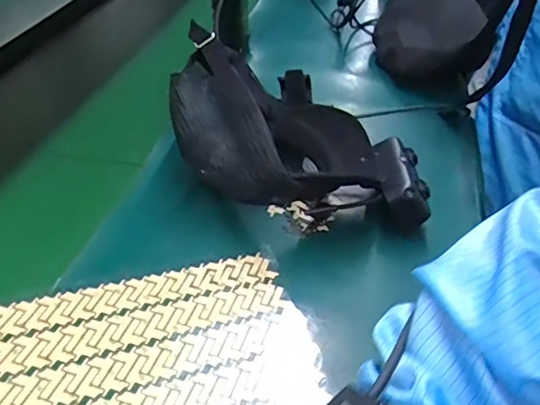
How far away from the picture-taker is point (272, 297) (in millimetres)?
430

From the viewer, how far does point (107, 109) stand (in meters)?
0.672

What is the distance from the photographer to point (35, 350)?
38.2 centimetres

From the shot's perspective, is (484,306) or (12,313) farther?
(12,313)

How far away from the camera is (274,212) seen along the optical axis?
0.514 metres

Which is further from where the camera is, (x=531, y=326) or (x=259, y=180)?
(x=259, y=180)

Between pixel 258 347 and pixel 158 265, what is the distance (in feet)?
0.383

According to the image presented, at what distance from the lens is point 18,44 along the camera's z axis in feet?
2.662

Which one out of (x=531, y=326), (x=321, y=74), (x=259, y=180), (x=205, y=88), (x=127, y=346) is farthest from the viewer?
(x=321, y=74)

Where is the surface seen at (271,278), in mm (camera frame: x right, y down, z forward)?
(2, 64, 447)

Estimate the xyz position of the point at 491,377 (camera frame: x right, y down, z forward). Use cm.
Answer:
(9.8, 7.7, 23.3)

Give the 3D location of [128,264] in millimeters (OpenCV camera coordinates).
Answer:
(-121, 53, 449)

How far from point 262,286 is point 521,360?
24.2 centimetres

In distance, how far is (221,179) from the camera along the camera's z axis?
1.540 feet

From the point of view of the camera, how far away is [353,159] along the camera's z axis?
525 millimetres

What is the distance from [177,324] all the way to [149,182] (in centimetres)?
15.6

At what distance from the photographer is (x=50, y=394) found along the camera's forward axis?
356 millimetres

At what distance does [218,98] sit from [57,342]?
247 mm

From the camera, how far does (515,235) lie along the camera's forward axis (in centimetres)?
25.4

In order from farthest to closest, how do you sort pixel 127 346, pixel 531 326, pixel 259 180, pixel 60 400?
pixel 259 180
pixel 127 346
pixel 60 400
pixel 531 326

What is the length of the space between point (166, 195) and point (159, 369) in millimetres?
177

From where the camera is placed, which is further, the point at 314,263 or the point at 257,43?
the point at 257,43

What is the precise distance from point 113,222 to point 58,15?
1.897ft
